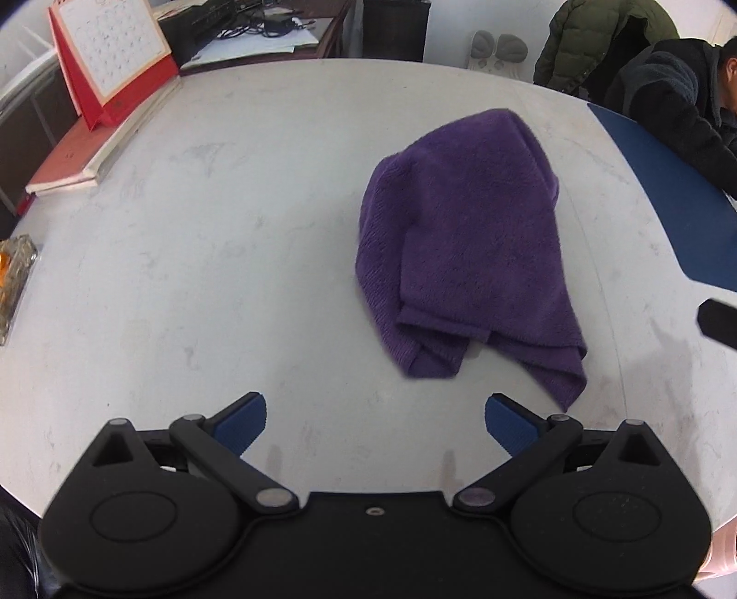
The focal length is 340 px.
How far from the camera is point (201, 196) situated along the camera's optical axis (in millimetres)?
291

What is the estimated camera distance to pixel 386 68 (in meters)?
0.427

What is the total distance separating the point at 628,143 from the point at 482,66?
61.89 inches

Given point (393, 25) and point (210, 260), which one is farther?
point (393, 25)

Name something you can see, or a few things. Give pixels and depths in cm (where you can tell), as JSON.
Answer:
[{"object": "red calendar", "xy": [108, 55]}, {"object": "white table", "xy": [207, 239], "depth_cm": 26.8}, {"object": "towel", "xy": [464, 249], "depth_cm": 20.7}]

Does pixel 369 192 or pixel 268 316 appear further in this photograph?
pixel 369 192

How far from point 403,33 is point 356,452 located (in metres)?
1.730

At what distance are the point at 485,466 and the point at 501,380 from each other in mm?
60

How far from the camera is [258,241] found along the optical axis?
268mm

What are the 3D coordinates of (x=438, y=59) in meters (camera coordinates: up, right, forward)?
(1.413, 0.339, 1.474)

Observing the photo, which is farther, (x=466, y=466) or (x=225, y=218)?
(x=225, y=218)

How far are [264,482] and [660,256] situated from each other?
42.7 centimetres

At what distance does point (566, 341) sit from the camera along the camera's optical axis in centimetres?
22.2

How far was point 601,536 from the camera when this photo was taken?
4.1 centimetres

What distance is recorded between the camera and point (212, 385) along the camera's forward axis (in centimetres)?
21.3

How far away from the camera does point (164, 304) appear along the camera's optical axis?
23.9 cm

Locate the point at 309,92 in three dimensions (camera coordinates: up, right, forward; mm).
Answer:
(302, -90, 385)

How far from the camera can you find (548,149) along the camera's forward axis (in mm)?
353
